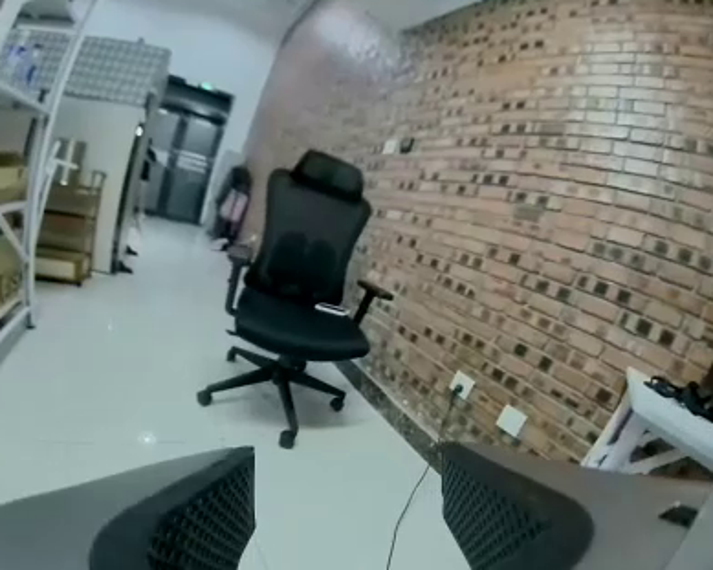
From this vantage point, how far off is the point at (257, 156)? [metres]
4.43
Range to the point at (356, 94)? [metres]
2.15
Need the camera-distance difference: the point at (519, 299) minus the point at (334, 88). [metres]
-1.57
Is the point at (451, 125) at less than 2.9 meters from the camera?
Yep
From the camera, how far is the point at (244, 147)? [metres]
5.25
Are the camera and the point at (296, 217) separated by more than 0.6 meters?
Yep
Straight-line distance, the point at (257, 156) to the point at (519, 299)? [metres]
4.75
